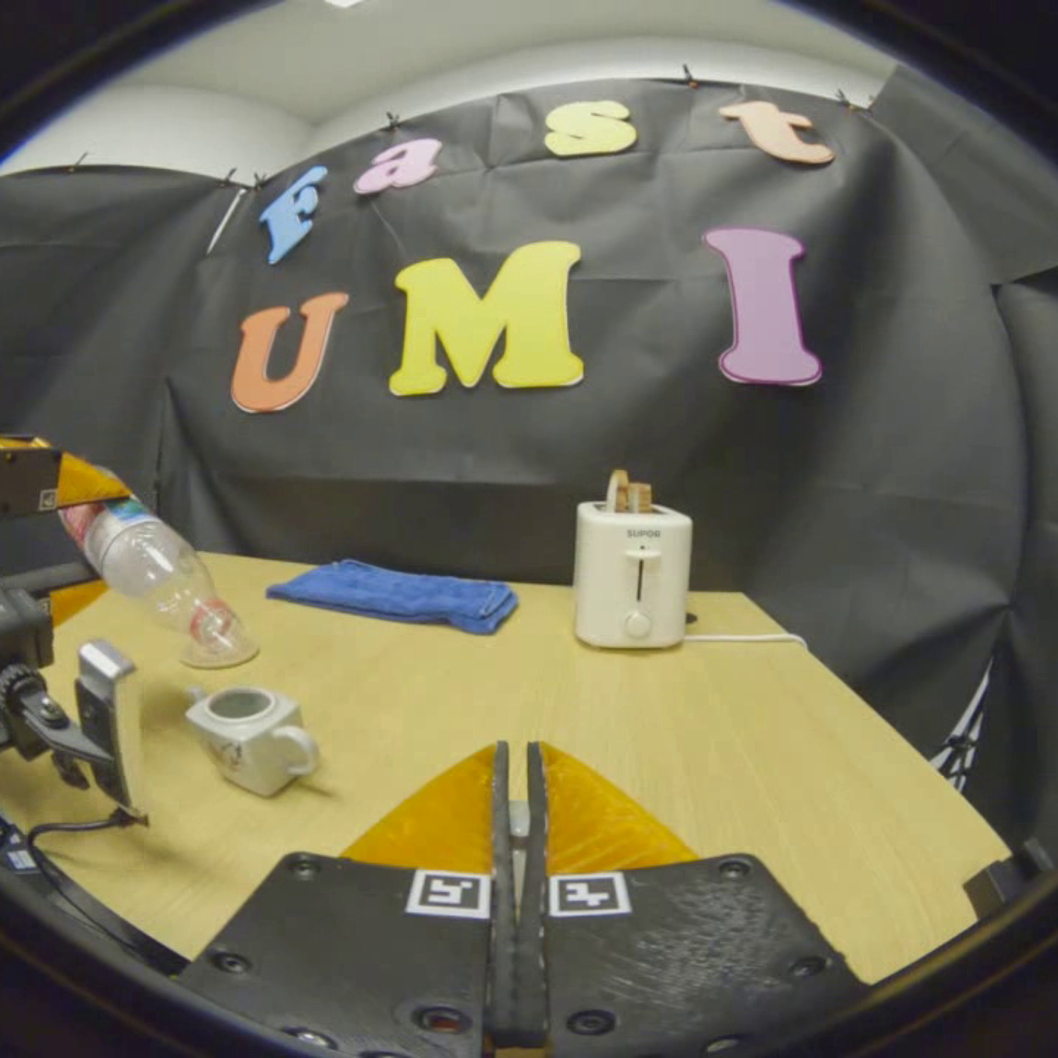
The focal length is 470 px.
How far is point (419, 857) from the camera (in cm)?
7.6
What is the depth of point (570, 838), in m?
0.09
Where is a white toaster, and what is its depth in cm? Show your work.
Location: (634, 545)
Edge pixels: (573, 573), (688, 578)
Size in the image = sqrt((688 - 573)^2 + (578 - 573)^2) = 115 px
Real size ≈ 12.4 cm
Depth = focal length * real size / size in the image = 470 * 12.4 / 115 = 50.7 cm
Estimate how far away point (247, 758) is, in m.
0.20
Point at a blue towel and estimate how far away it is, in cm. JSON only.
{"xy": [347, 585], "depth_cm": 64.5}
